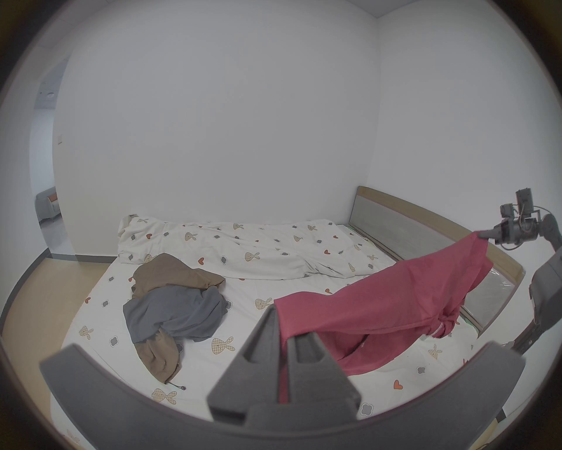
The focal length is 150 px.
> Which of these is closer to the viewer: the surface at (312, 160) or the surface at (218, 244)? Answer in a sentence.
The closer one is the surface at (218, 244).
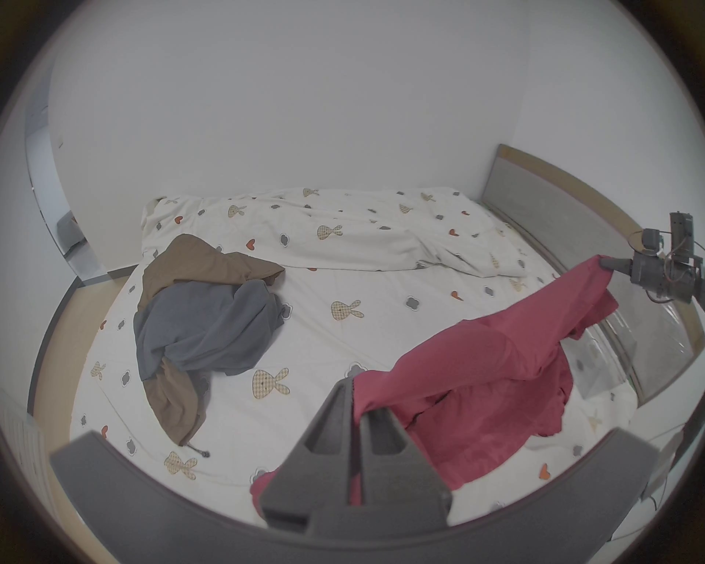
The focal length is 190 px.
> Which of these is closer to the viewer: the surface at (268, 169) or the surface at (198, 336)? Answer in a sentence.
The closer one is the surface at (198, 336).
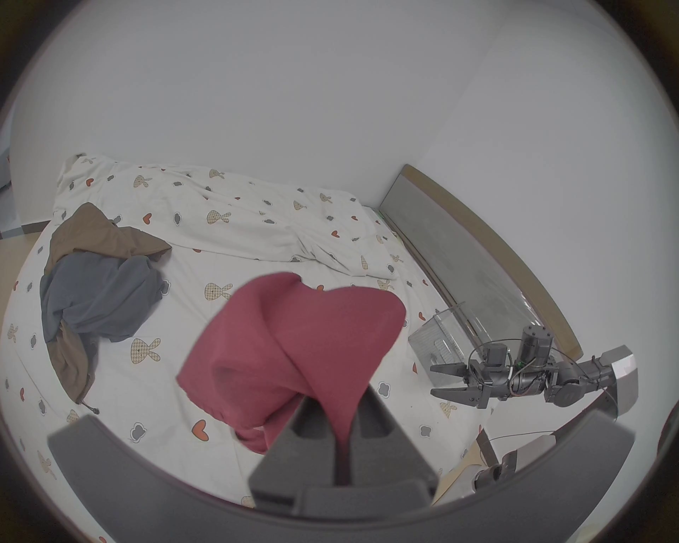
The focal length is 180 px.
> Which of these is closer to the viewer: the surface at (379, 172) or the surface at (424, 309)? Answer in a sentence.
The closer one is the surface at (424, 309).
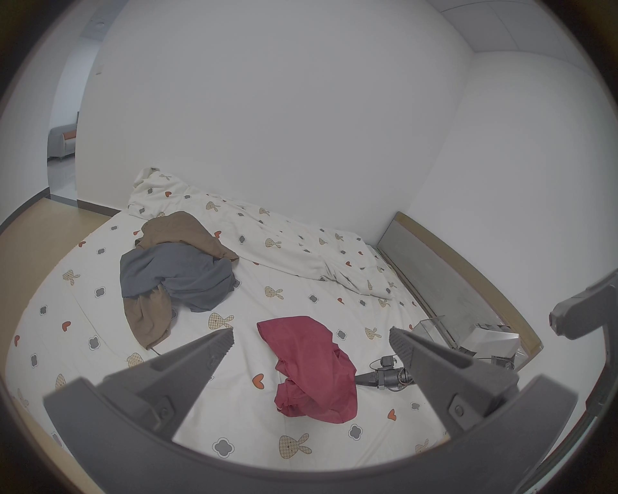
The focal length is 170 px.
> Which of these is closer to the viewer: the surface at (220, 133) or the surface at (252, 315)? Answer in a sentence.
The closer one is the surface at (252, 315).
